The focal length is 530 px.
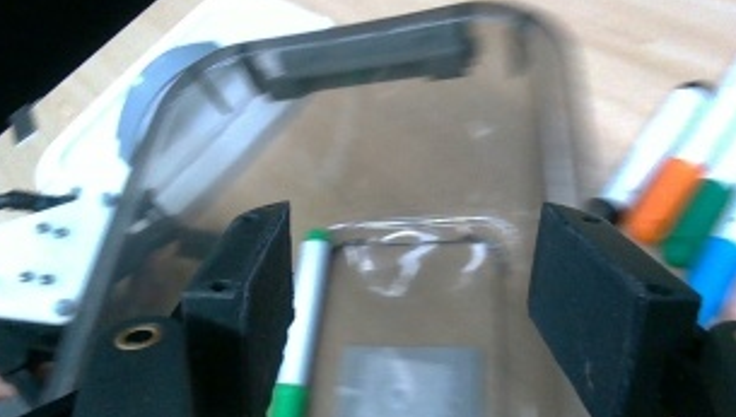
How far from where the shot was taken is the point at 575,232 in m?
0.089

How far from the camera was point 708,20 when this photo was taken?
0.314 meters

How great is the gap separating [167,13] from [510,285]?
41.5 centimetres

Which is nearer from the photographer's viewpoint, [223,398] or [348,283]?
[223,398]

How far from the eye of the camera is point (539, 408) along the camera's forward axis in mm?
237

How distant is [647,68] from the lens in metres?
0.309

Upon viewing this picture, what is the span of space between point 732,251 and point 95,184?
0.406 meters

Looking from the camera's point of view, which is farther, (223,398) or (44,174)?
(44,174)

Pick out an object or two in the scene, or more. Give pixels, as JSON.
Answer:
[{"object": "green marker", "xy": [295, 355]}]

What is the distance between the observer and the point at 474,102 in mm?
335

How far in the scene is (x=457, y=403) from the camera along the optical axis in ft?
0.817

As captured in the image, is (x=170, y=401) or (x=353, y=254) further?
(x=353, y=254)

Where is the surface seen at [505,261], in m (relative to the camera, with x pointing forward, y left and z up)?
(0.276, -0.072, -0.028)

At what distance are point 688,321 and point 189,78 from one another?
0.209 metres

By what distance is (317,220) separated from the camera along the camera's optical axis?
0.326 m

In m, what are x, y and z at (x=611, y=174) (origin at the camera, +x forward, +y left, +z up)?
(0.283, -0.131, 0.018)

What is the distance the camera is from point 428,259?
291 mm

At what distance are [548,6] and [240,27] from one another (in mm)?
247
